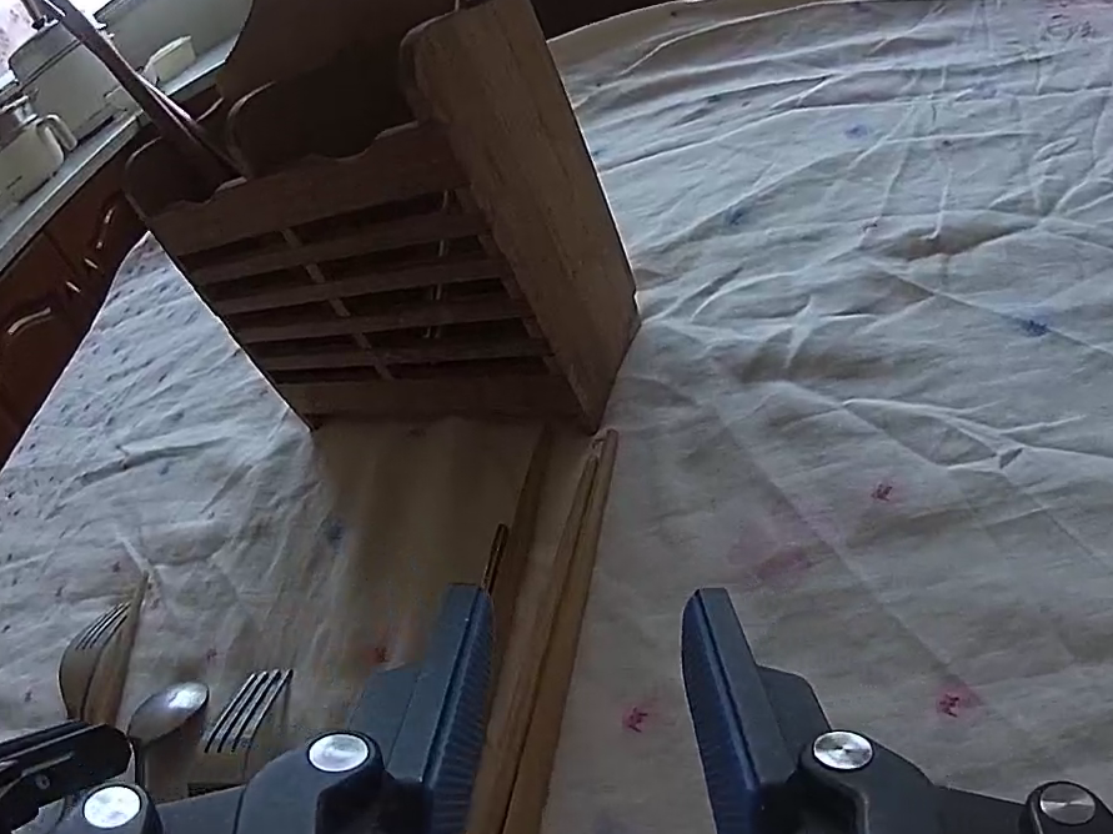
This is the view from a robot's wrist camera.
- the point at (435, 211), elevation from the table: 87 mm
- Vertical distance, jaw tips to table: 62 mm
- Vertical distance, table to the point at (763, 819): 87 mm
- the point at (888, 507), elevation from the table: 0 mm
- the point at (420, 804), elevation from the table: 100 mm
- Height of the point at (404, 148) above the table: 109 mm
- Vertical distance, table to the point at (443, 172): 99 mm
